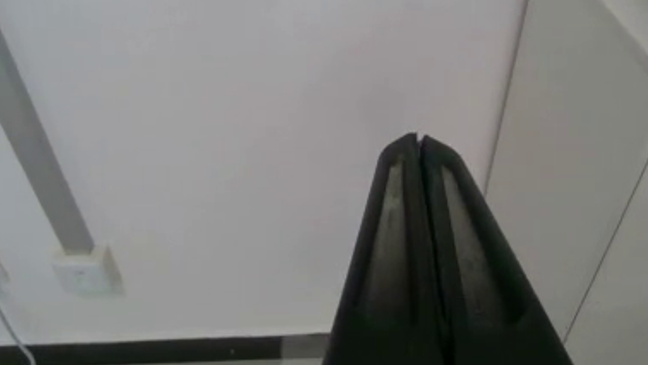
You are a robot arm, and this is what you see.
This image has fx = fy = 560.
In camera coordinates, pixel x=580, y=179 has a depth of 35 centimeters.
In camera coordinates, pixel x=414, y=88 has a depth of 50 centimeters.
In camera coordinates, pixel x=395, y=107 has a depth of 51 centimeters.
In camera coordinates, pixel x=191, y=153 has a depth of 55 centimeters.
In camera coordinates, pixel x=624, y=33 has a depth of 29 centimeters.
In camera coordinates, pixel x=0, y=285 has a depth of 67 centimeters.
